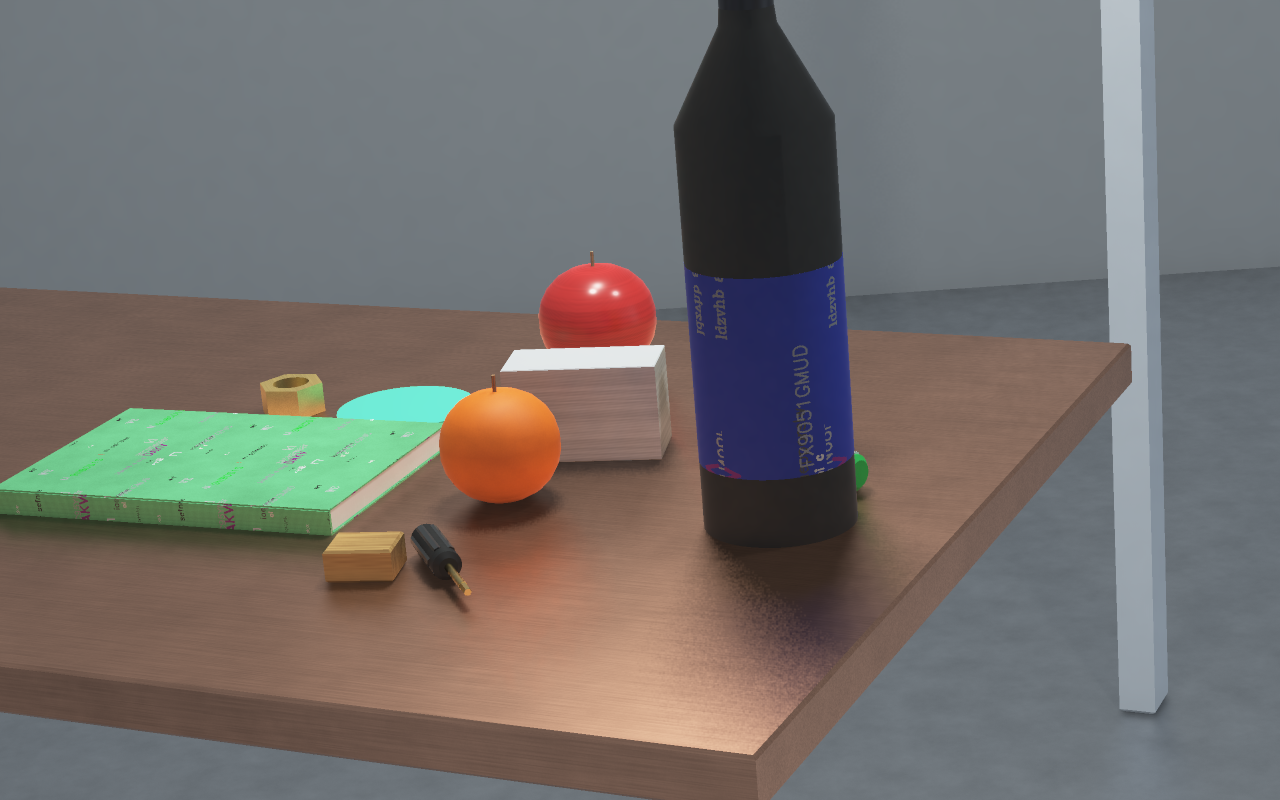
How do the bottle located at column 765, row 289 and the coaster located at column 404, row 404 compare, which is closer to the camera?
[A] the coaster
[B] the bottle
B
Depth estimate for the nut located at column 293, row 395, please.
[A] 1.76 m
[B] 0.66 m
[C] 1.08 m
A
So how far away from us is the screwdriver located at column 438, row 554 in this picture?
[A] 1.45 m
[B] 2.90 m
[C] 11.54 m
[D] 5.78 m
A
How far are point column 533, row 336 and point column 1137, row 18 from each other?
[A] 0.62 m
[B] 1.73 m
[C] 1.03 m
C
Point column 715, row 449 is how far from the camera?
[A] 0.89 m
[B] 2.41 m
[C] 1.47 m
C
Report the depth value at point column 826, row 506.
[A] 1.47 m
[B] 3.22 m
A
